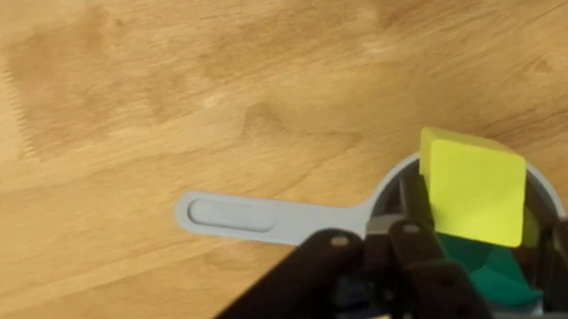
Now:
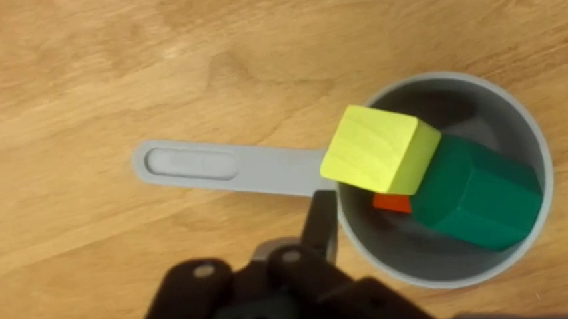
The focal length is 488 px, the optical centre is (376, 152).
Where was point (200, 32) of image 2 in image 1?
[237, 84]
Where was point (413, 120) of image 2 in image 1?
moved
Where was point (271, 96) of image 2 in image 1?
[301, 146]
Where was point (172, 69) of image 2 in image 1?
[210, 117]
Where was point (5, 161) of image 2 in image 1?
[49, 197]
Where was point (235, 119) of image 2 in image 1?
[267, 167]
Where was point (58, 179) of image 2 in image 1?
[98, 216]
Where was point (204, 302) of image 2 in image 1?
on the gripper
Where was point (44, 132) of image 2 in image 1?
[87, 171]
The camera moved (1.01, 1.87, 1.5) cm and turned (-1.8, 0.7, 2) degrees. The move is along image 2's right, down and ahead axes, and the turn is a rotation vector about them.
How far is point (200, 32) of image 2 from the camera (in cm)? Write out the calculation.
Match in image 1: (237, 84)
Lens distortion: small
Without the rotation = (237, 84) rotated by (1.8, -0.7, -2) degrees = (227, 73)
Parallax in y = 73 - 32 = 41 px
Pixels from centre = 73 - 152 = -79 px
Depth = (focal length × move down - pixels from centre × move ahead) / parallax = (488 × 1.87 - (-79) × 1.5) / 41 = (912.56 - (-118.5)) / 41 = 1031.06 / 41 = 25.1 cm
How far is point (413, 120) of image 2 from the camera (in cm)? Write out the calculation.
Match in image 1: it moved, so can't triangulate
Depth ≈ 17.4 cm
